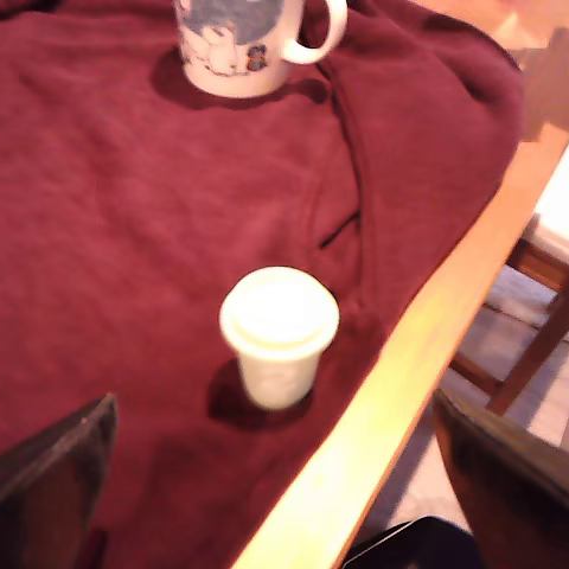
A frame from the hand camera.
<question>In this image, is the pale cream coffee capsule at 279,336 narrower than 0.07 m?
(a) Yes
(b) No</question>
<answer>(a) Yes</answer>
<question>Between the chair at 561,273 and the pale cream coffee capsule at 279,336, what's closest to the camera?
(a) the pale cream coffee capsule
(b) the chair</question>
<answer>(a) the pale cream coffee capsule</answer>
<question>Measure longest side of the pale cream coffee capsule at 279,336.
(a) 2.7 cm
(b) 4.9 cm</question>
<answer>(b) 4.9 cm</answer>
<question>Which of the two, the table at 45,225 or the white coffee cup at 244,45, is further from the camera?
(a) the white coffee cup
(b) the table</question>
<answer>(a) the white coffee cup</answer>
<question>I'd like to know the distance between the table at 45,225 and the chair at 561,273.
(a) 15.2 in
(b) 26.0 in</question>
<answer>(b) 26.0 in</answer>
